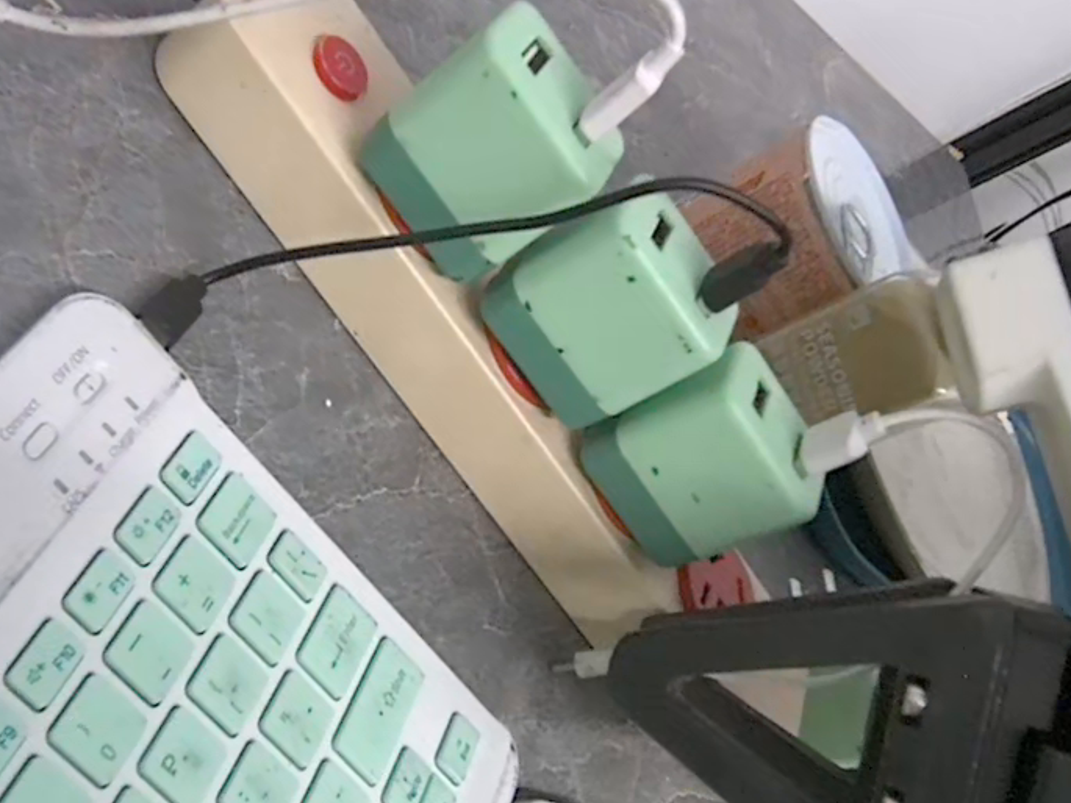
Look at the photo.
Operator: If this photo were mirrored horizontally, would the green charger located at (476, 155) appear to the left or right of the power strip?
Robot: left
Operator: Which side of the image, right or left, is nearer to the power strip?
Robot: left
